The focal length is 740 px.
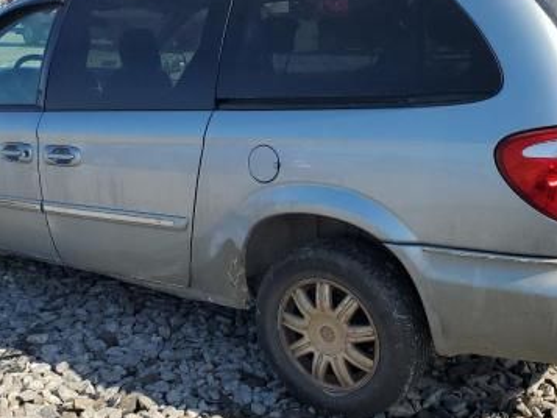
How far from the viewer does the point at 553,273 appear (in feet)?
8.27

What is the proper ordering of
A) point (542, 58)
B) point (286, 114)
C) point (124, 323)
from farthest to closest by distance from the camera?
point (124, 323) → point (286, 114) → point (542, 58)

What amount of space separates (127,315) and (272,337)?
1191mm

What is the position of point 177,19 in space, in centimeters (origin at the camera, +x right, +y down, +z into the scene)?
(-48, -90, 345)

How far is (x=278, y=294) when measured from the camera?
10.3 ft

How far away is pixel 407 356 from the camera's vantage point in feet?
9.36

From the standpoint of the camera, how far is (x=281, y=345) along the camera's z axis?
319cm

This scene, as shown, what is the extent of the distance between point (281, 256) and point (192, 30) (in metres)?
1.12

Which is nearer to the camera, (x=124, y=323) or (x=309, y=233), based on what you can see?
(x=309, y=233)

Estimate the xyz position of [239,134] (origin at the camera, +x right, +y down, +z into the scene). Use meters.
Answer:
(-0.17, -0.31, 3.10)

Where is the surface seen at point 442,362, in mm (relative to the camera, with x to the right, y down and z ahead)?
(777, 727, 3540)

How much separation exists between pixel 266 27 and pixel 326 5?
304 mm

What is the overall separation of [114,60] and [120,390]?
1595 millimetres

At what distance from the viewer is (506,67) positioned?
253 centimetres

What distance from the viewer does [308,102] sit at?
9.73 feet

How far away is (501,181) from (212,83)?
1374 millimetres

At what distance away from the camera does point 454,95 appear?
8.61 feet

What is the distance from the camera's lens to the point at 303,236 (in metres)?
3.20

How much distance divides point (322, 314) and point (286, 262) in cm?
26

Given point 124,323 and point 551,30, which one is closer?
point 551,30

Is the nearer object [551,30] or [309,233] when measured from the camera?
[551,30]

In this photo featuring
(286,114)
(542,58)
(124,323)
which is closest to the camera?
(542,58)

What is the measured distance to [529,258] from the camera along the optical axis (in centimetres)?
253
